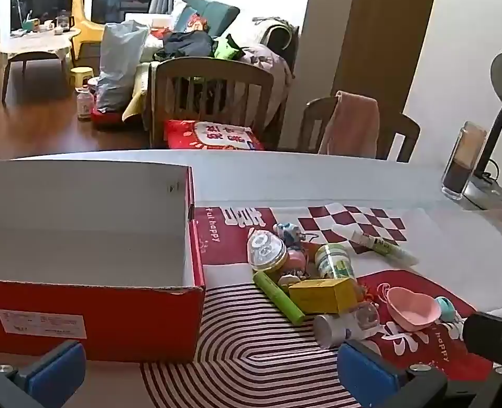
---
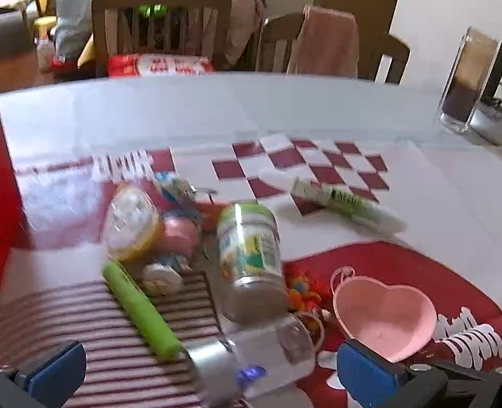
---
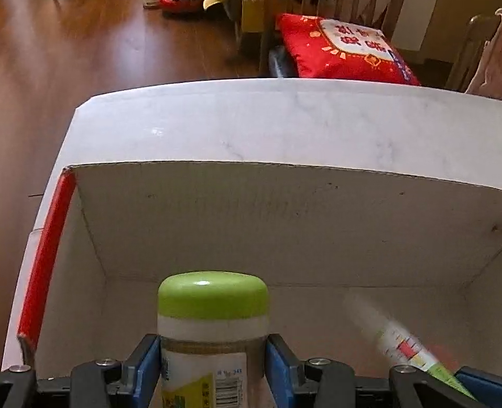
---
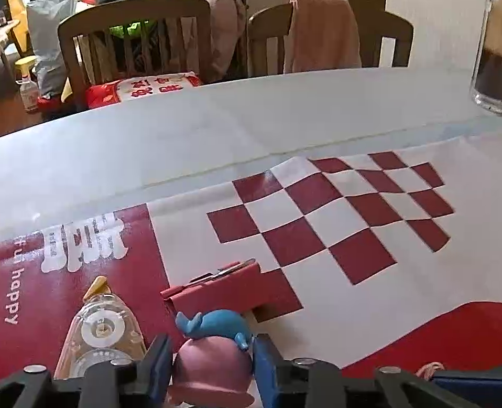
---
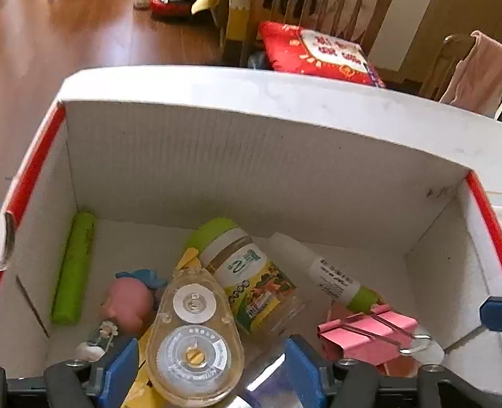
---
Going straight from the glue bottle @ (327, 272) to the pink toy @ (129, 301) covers 12.4 centimeters.
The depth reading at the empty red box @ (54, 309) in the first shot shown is 28.5 centimeters.
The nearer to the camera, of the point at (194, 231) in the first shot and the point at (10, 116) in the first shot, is the point at (194, 231) in the first shot.
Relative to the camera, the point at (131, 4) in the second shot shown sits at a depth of 111.7 centimeters.
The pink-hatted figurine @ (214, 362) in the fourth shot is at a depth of 13.6 centimeters.
